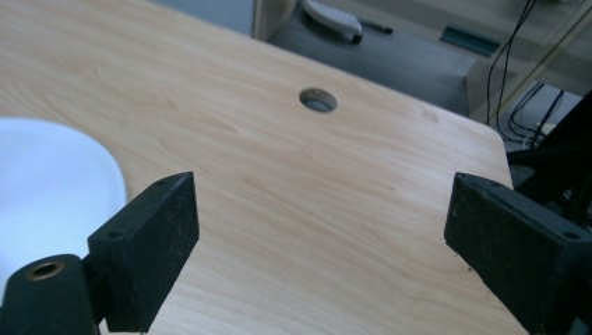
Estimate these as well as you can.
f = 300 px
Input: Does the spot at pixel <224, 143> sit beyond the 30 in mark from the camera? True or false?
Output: False.
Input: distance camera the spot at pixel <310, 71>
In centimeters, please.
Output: Approx. 42.6 cm.
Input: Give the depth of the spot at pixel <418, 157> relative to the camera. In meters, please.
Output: Approx. 0.357 m.
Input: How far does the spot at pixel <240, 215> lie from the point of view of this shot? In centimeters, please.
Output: Approx. 26.2 cm.
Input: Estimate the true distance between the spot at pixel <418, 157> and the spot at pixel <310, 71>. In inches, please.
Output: Approx. 7.4 in.
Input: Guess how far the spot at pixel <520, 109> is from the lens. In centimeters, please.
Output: Approx. 174.0 cm.
